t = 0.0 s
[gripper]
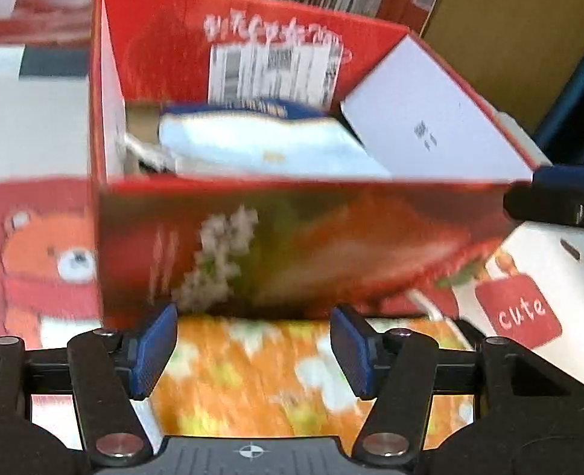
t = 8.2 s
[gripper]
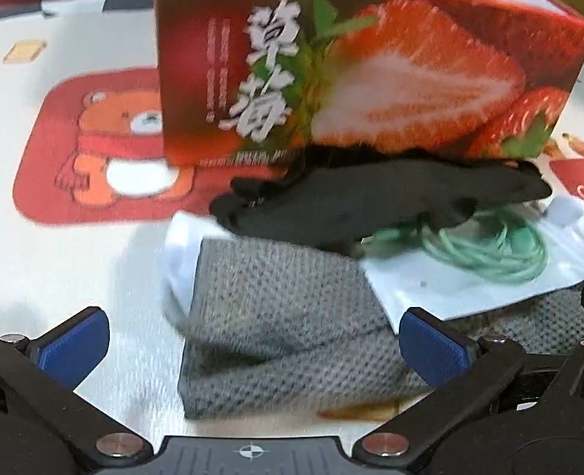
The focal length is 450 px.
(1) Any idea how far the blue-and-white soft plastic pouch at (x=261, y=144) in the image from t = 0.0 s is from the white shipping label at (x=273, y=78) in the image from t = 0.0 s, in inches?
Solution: About 4.4 in
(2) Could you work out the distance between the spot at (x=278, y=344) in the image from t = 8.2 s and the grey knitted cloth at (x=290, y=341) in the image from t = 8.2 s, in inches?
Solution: About 0.2 in
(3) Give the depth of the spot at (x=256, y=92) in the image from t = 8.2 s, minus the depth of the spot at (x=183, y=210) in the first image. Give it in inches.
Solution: 2.1 in
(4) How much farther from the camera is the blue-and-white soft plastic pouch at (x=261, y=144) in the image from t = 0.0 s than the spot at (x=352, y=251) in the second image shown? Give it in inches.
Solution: 3.9 in
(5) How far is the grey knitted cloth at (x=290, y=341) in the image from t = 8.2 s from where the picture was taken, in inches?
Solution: About 6.6 in
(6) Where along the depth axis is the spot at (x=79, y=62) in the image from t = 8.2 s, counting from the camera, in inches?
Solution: About 13.3 in
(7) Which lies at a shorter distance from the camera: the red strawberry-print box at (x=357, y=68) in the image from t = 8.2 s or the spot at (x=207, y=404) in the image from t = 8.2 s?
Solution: The spot at (x=207, y=404) in the image from t = 8.2 s
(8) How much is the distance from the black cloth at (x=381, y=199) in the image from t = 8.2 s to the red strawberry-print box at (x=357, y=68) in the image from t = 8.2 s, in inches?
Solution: About 2.9 in
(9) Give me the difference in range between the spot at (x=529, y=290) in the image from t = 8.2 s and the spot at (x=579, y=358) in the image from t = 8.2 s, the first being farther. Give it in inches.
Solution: About 4.4 in
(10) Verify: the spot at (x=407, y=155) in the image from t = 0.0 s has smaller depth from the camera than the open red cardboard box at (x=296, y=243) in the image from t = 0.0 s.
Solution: No
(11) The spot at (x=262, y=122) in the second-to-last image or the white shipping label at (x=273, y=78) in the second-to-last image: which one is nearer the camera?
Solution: The spot at (x=262, y=122) in the second-to-last image
